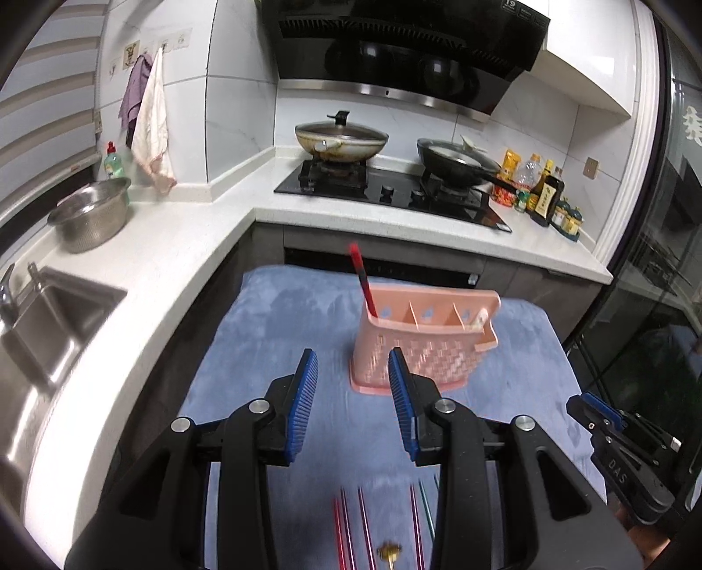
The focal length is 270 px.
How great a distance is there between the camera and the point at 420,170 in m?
1.100

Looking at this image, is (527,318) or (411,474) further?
(527,318)

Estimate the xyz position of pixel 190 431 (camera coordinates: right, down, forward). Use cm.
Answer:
(-4.9, 4.5, 6.2)

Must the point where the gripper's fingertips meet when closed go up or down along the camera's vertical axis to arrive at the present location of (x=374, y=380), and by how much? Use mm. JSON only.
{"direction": "down", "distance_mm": 95}

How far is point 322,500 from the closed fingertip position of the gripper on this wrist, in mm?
241

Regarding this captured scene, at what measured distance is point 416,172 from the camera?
110.5 centimetres

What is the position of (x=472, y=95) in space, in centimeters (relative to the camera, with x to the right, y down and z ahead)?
(48.1, -75.2, 80.1)

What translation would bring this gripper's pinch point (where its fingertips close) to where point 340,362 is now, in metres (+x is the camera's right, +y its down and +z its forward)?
(-0.017, 0.083, 0.268)

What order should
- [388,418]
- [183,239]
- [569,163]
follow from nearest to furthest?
[388,418] → [183,239] → [569,163]

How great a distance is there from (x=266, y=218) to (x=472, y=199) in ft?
2.375

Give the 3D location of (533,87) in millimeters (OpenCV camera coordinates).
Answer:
(849, -923, 782)

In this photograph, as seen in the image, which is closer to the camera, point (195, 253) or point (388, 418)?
point (388, 418)

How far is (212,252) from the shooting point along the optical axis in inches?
18.66

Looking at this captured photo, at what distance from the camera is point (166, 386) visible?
1.169ft

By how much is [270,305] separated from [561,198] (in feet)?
4.362

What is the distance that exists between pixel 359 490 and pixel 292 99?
1287 mm

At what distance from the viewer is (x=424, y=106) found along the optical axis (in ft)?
3.096

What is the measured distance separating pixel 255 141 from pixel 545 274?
114.9cm

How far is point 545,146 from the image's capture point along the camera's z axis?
956 mm

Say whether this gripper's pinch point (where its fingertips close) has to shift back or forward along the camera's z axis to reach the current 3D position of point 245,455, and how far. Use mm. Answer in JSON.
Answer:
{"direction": "back", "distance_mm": 74}

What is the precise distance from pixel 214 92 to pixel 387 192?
58.0cm

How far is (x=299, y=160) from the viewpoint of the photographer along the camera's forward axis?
108.1 cm

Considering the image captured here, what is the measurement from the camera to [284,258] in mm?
769

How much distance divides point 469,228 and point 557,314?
22.85 inches

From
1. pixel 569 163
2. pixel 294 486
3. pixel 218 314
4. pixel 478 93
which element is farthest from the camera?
pixel 569 163

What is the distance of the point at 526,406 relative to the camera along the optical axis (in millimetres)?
352

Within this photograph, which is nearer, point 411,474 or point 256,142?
point 411,474
